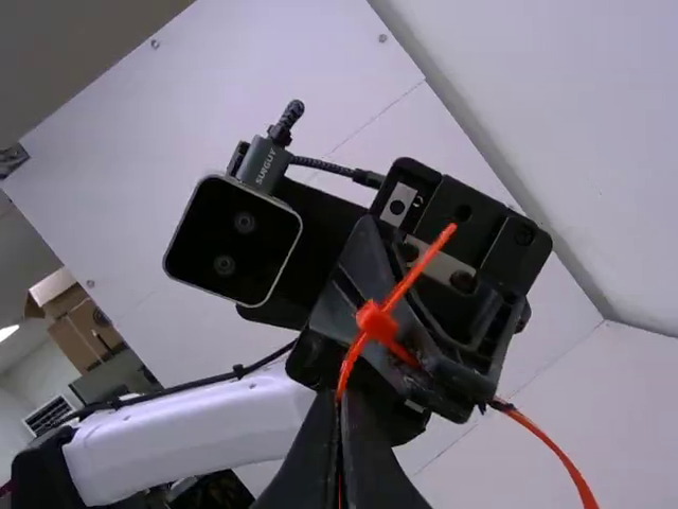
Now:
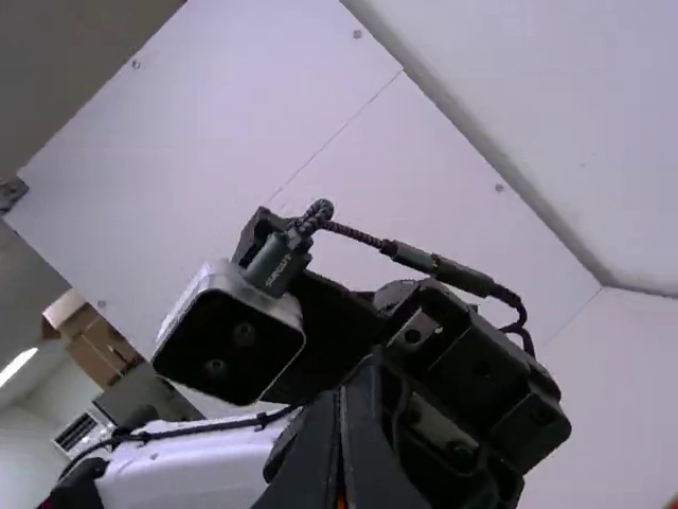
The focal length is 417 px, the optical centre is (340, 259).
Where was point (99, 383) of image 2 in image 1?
[78, 367]
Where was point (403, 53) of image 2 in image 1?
[425, 62]
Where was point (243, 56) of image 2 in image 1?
[264, 47]
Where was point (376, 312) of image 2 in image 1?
moved
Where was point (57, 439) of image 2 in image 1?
[28, 420]
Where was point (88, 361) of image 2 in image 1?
[70, 343]
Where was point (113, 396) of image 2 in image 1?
[91, 381]
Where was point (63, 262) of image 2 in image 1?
[55, 236]
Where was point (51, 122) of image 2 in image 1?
[60, 92]
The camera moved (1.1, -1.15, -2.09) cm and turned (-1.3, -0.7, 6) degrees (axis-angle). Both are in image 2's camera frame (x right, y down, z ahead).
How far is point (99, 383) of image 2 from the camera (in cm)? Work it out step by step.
Same point in image 1: (78, 367)
Lens distortion: small
With the camera's turn undone = (78, 367) rotated by (1.3, 0.7, -6) degrees = (99, 382)
Disparity in y = 382 − 383 = -1 px, too small to triangulate
Estimated depth ≈ 258.0 cm
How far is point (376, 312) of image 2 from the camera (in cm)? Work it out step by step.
Same point in image 1: it moved, so can't triangulate
Estimated depth ≈ 16.3 cm
